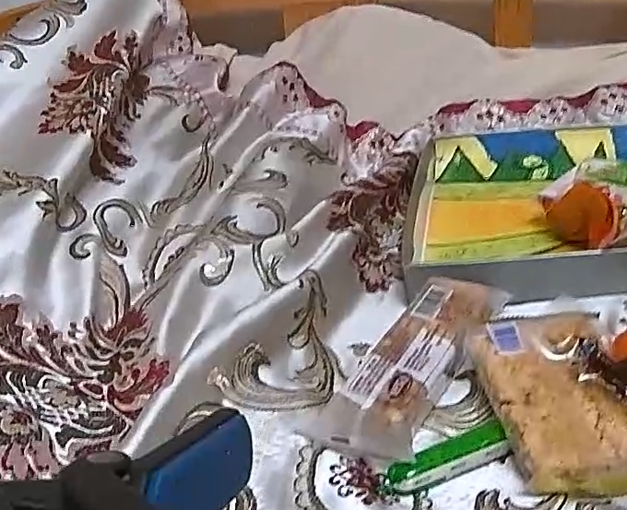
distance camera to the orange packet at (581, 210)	45 cm
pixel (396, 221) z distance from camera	55 cm
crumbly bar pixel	(567, 413)
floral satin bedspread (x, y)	(51, 256)
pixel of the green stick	(447, 455)
